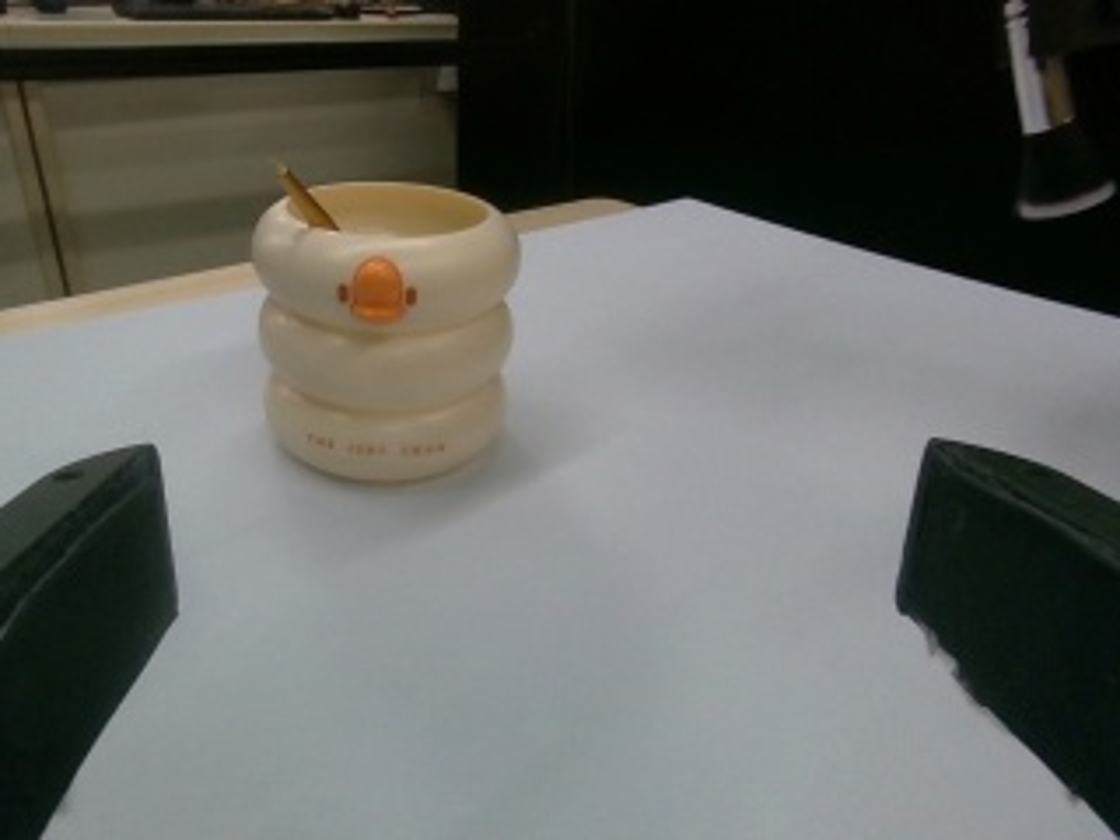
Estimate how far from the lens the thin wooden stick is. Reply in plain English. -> Around 0.257 metres.
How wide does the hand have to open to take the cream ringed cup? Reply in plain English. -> Probably around 0.096 metres.
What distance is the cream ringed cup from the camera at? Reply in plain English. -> It's about 0.264 metres away.
